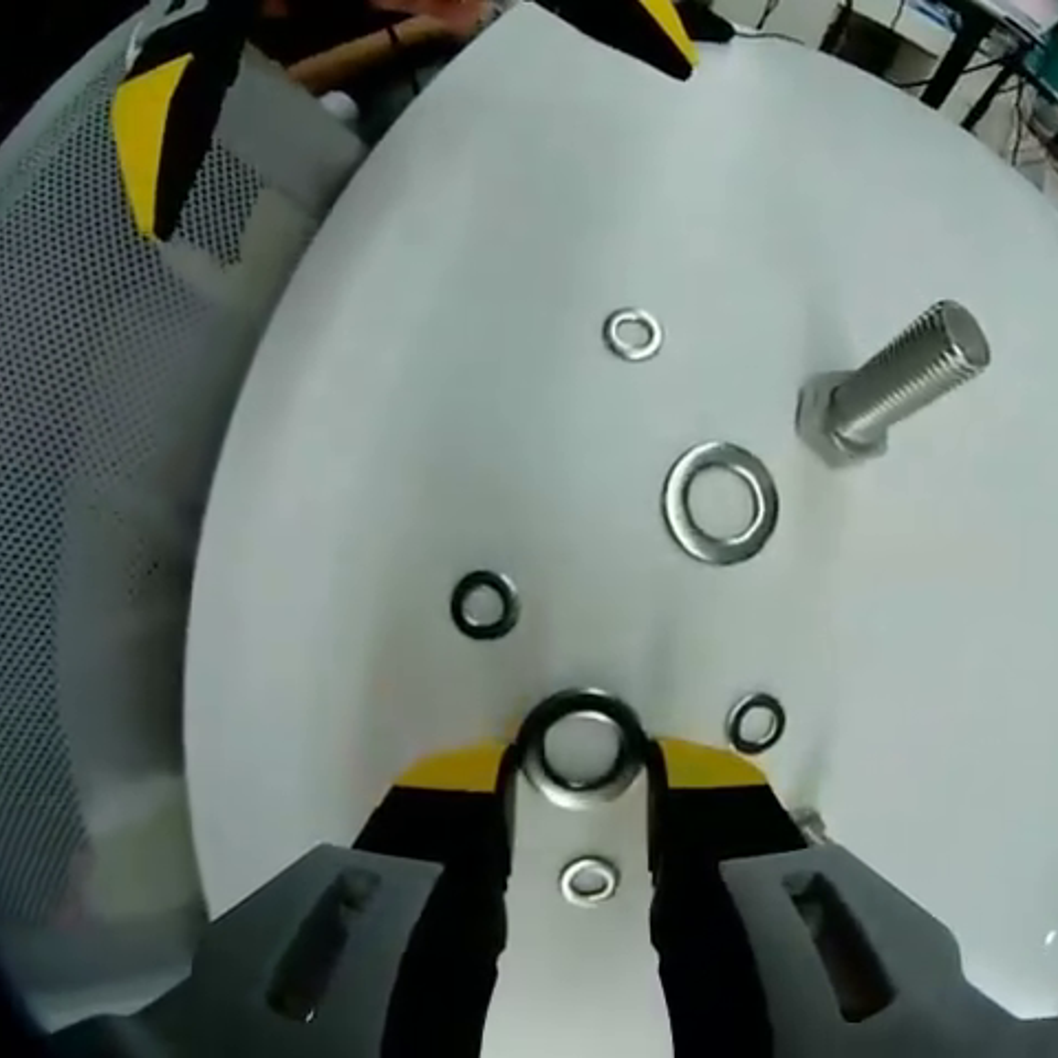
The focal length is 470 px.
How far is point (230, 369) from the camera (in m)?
0.146
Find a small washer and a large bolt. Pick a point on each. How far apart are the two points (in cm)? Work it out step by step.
Small washer: pixel (479, 583), depth ≈ 12.8 cm
Large bolt: pixel (849, 408), depth ≈ 11.1 cm
Gap in the image plane ≈ 11.5 cm
Depth gap = 12.8 − 11.1 = 1.7 cm
Distance = √(gap in the image plane² + depth gap²) = √(11.5² + 1.7²) = 11.6 cm
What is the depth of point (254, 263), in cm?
14.4
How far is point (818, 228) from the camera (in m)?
0.144
